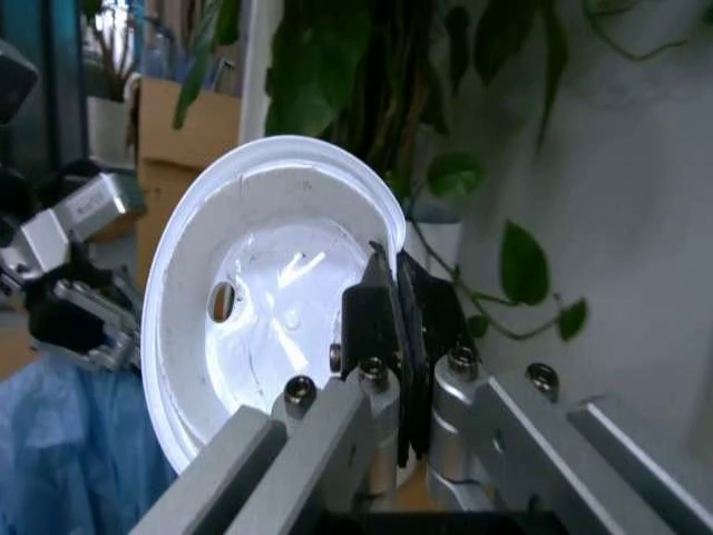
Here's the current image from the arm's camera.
point [606, 95] vs point [691, 373] nearer camera = point [691, 373]
point [622, 68] z distance from camera = 69 cm
camera range to point [69, 229] = 25 cm
camera-to-point [587, 184] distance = 74 cm
distance between point [545, 157] and point [69, 229] = 87 cm
point [502, 340] distance to camera = 92 cm
